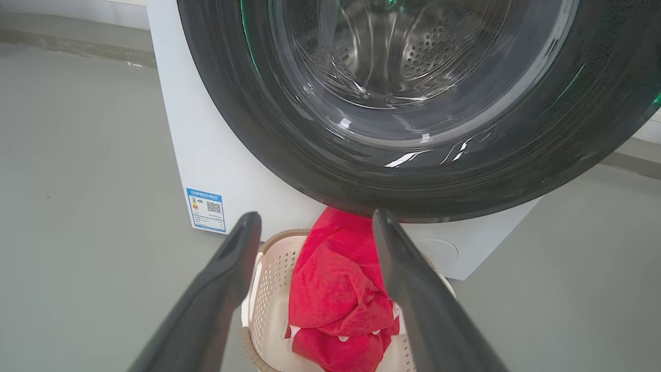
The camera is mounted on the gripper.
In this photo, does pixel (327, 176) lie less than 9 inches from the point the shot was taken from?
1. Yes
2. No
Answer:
2.
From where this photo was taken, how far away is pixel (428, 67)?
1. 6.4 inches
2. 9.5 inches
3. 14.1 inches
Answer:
3.
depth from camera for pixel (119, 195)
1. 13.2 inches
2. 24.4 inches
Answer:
2.
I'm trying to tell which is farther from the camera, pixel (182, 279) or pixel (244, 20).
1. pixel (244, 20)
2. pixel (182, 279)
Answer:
2.
